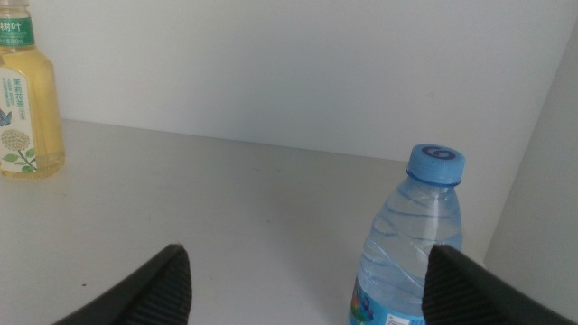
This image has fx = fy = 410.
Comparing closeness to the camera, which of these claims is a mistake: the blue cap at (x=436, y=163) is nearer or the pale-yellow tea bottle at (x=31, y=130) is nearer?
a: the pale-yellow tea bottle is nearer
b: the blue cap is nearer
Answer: a
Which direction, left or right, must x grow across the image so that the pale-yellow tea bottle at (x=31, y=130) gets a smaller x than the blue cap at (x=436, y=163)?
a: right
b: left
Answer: a
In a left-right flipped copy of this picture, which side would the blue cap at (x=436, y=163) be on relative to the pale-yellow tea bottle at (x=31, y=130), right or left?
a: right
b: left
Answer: b
